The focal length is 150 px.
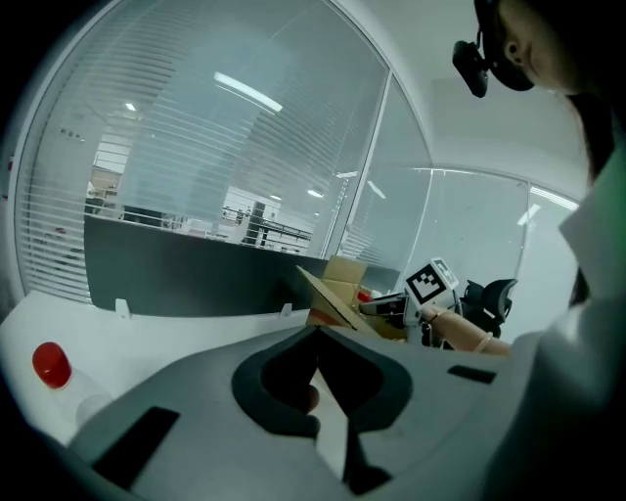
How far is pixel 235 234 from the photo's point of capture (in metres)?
0.439

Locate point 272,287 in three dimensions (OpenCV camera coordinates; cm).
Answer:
(-15.1, 12.7, 49.7)

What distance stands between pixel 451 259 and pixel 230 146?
1.937m

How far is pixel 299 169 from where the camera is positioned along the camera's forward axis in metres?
0.496

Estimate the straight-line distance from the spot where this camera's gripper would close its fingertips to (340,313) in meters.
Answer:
0.128

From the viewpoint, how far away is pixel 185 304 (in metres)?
0.322

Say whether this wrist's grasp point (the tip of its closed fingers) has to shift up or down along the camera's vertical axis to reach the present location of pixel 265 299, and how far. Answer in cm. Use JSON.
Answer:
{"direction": "down", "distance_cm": 12.0}

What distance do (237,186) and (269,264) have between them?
0.267 meters

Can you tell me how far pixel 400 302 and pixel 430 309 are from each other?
60 mm

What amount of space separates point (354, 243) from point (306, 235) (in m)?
0.304

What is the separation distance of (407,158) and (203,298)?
1.483 meters

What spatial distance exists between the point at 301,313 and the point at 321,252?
288 mm

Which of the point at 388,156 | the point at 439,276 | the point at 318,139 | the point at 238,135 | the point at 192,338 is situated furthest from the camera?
the point at 388,156

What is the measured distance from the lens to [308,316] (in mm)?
487

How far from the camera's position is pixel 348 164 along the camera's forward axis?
2.026ft

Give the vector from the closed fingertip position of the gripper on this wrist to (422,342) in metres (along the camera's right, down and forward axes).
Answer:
(0.190, 0.118, 0.103)

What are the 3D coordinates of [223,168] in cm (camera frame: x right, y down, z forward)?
(-26.8, -24.0, 35.6)

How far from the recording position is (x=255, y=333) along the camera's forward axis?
0.409 metres

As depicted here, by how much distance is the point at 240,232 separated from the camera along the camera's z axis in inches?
17.59

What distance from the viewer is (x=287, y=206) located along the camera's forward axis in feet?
1.700

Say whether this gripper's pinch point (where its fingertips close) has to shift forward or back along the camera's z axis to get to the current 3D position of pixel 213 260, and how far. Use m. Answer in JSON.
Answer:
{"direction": "forward", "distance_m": 0.242}

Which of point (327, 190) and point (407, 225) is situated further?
point (407, 225)

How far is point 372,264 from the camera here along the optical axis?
97.9 centimetres

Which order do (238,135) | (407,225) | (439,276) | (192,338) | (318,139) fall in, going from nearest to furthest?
1. (439,276)
2. (192,338)
3. (238,135)
4. (318,139)
5. (407,225)

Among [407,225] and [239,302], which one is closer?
[239,302]

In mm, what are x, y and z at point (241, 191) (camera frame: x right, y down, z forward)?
(-230, -186, 411)

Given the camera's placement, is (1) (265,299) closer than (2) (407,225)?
Yes
